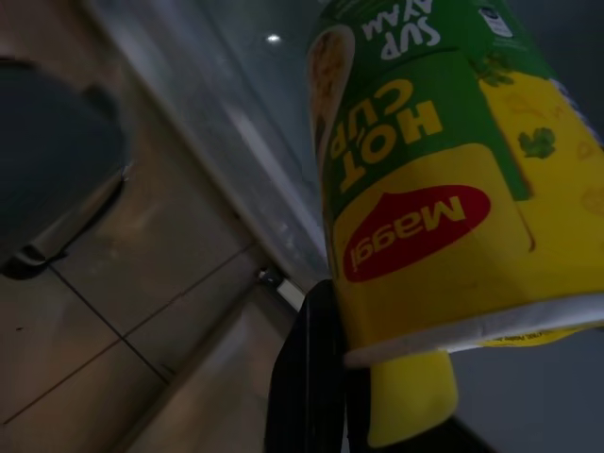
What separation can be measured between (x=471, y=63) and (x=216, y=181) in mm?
470

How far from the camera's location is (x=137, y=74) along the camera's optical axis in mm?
460

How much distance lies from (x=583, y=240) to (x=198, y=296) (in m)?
0.573

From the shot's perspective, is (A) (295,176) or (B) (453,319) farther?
(A) (295,176)

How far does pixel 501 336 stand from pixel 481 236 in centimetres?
1.7

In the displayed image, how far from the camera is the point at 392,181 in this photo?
0.070 m

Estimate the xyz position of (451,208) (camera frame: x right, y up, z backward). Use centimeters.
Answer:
(2.5, 0.2, -6.3)

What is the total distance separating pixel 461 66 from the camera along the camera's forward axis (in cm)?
7.6

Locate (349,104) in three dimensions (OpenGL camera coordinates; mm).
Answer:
(11, 27, -89)

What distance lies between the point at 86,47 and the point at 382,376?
57.4 centimetres

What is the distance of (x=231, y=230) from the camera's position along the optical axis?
0.591m

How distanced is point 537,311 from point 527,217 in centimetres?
1.5

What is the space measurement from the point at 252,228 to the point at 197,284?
0.421 feet

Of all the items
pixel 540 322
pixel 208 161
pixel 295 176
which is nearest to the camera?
pixel 540 322

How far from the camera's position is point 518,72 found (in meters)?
0.075

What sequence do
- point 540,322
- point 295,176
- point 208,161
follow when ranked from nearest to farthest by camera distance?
point 540,322, point 295,176, point 208,161

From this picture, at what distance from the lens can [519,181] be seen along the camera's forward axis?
0.063 m

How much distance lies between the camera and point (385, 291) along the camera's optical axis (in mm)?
66

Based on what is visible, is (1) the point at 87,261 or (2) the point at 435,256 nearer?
(2) the point at 435,256

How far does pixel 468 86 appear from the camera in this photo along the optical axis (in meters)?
0.073

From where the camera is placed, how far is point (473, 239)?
6.2 cm

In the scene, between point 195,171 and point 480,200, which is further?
point 195,171

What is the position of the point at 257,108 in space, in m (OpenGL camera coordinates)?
(-0.034, 0.085, -0.286)
